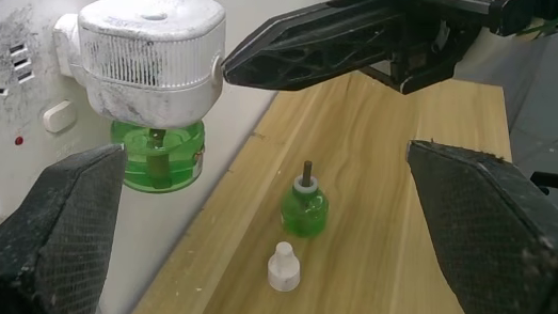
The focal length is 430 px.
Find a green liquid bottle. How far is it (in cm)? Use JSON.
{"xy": [305, 202], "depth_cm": 38.0}
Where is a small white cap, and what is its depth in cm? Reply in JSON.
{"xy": [284, 265], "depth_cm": 34.5}
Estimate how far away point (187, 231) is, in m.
0.41
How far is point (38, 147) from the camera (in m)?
0.19
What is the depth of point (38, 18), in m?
0.18
